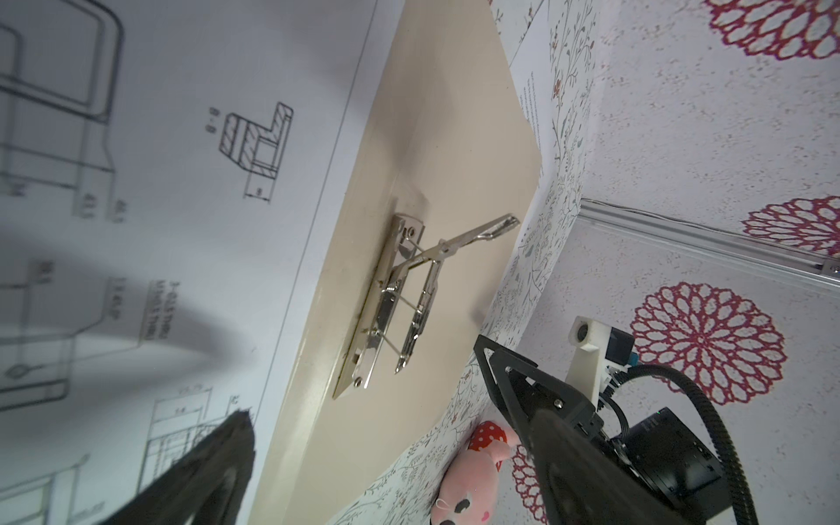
**Question:** Find the gripper displacement, left-right and up-down in the camera view, that aligns it with the line drawing at (252, 145).
1) 4.0 cm left, 7.8 cm up
2) 4.0 cm right, 7.8 cm down
3) 4.0 cm left, 7.8 cm down
4) 4.0 cm right, 7.8 cm up
**Answer:** 1

**Question:** How far left/right must the TCP travel to sit in line with the drawing sheet at (185, 115)?
1) 5.0 cm right
2) 5.0 cm left
**Answer:** 2

**Question:** Along the approach direction, how far is the line drawing at (252, 145) past the fingertips?
1) 2.8 cm
2) 4.4 cm
**Answer:** 1

**Question:** Given the gripper's current pointing direction, how far ahead of the fingertips is the drawing sheet at (185, 115), in cm?
**Answer:** 1.7 cm.

